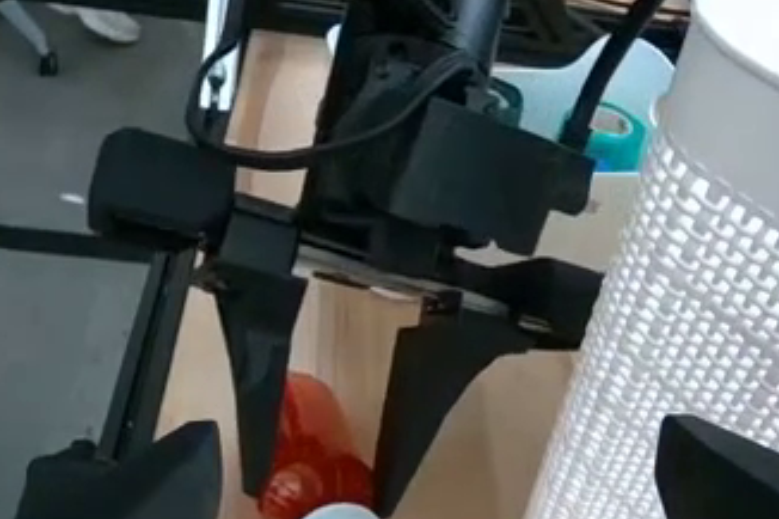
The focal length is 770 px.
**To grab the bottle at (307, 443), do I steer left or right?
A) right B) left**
B)

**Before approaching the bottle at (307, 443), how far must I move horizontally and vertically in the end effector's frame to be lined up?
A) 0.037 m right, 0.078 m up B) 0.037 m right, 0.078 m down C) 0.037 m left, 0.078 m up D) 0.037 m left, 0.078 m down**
D)

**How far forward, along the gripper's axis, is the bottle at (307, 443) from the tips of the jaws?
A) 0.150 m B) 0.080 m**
A)

